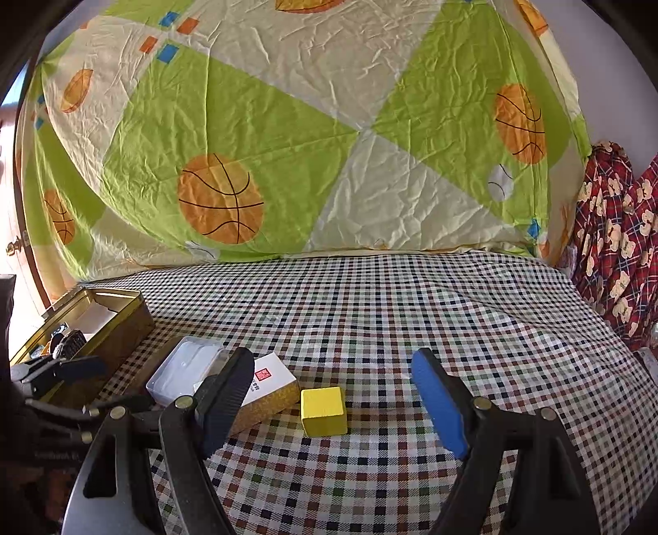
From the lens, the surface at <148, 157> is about 12.3 inches away.
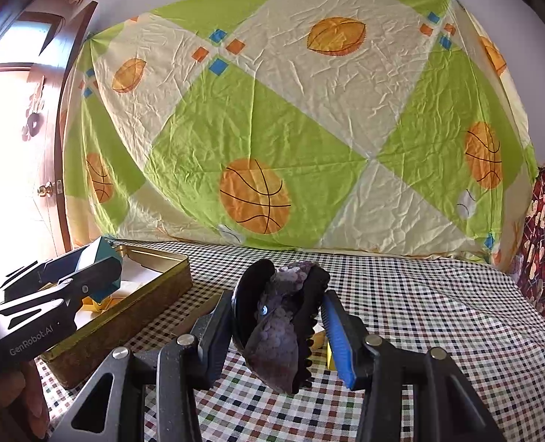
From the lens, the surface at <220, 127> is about 17.7 inches away.
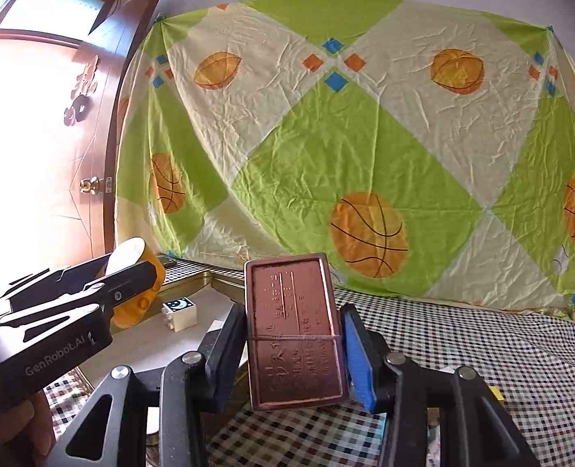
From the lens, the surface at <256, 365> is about 3.7 inches away.
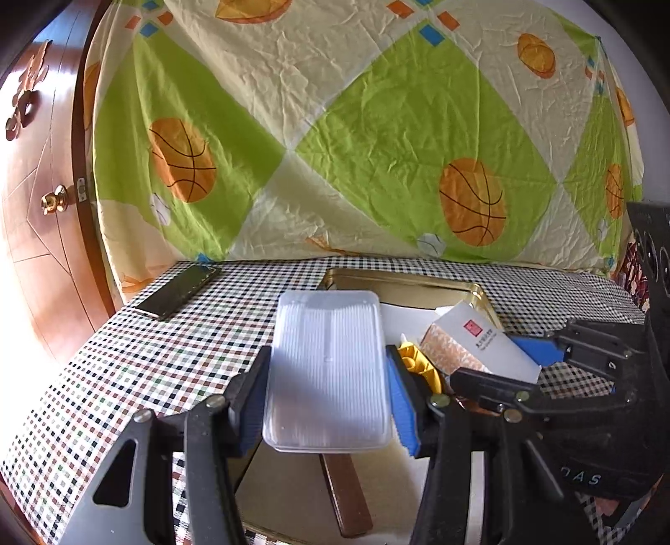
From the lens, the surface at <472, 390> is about 4.4 inches away.
